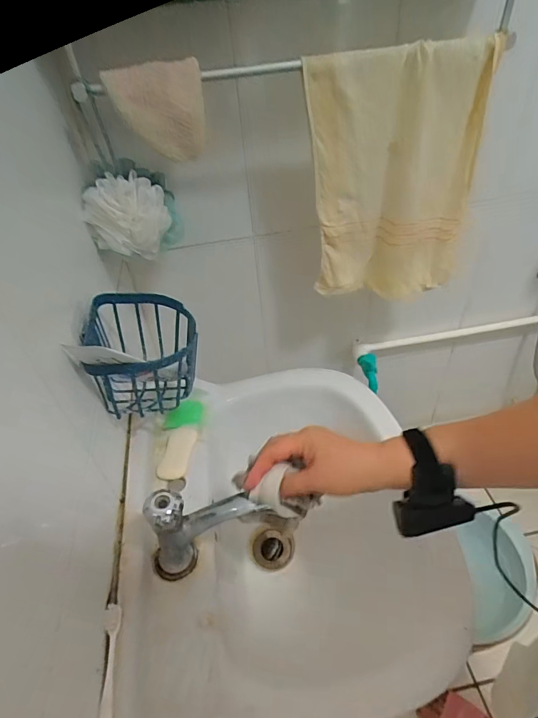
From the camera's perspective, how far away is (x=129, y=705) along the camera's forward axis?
13.94 inches

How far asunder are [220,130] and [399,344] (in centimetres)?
64.4

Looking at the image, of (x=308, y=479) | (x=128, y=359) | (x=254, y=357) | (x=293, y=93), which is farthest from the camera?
(x=254, y=357)

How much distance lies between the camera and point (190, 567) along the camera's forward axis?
1.553 feet

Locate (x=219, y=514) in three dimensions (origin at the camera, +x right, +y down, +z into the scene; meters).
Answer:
(-0.052, 0.163, 0.429)

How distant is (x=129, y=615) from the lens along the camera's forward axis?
1.351 ft

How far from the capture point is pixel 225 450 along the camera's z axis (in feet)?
2.067

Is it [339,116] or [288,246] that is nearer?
[339,116]

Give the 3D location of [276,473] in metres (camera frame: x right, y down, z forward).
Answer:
(0.007, 0.114, 0.406)

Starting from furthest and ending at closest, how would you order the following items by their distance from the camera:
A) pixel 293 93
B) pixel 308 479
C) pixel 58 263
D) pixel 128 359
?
pixel 58 263 > pixel 293 93 > pixel 128 359 > pixel 308 479

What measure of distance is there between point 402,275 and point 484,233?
26.2 centimetres

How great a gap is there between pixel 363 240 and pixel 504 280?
46.7cm

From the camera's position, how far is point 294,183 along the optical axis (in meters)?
0.745

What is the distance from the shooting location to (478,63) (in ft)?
1.762

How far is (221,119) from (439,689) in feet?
2.501

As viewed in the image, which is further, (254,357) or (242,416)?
(254,357)

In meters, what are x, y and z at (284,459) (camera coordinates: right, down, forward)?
(0.016, 0.102, 0.413)

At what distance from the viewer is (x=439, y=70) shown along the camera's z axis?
51.0 centimetres

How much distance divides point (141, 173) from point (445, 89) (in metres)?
0.426

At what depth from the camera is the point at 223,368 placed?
1.012 m

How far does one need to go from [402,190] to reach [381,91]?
0.194 m

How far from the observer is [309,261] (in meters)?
0.852

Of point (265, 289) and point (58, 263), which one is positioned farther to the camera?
point (265, 289)
